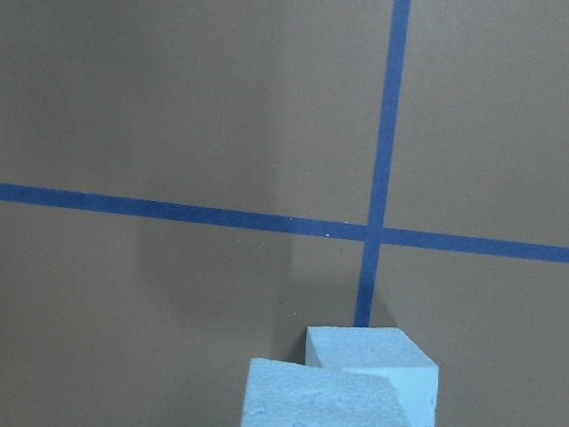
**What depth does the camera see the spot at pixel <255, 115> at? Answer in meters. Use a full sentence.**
Along the camera's viewing axis, the spot at pixel <255, 115> is 0.253 meters out.

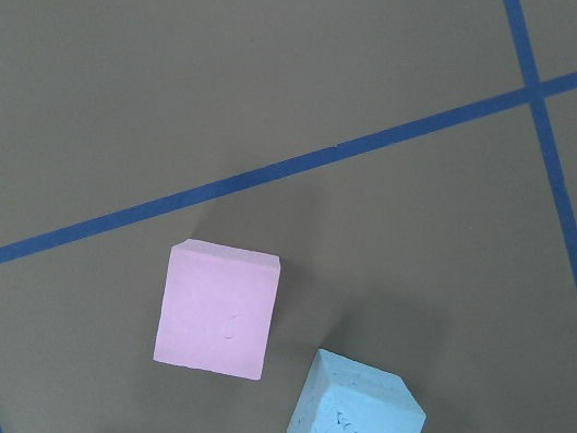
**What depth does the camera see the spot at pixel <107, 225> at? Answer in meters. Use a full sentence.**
Along the camera's viewing axis, the spot at pixel <107, 225> is 0.317 meters out.

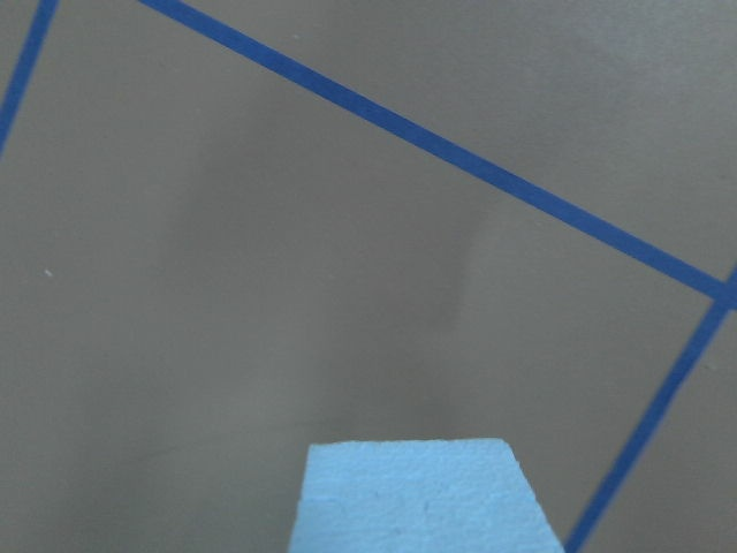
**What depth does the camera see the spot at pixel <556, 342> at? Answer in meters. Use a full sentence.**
Along the camera's viewing axis, the spot at pixel <556, 342> is 0.279 meters out.

